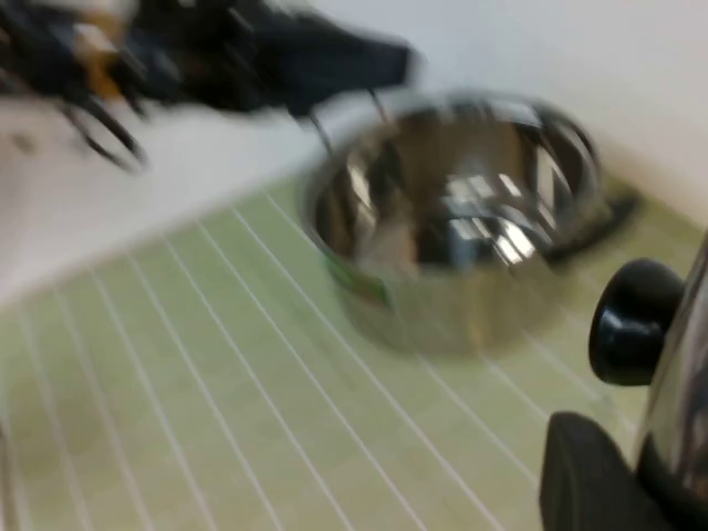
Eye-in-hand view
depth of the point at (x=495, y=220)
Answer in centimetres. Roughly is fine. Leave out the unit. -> 61
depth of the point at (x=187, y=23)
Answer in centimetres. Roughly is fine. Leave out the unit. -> 32
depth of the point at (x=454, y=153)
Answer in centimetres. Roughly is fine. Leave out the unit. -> 60
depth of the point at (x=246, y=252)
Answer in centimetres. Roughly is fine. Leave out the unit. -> 67
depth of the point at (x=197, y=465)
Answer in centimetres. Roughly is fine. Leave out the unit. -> 52
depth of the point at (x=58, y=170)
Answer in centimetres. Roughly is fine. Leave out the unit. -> 66
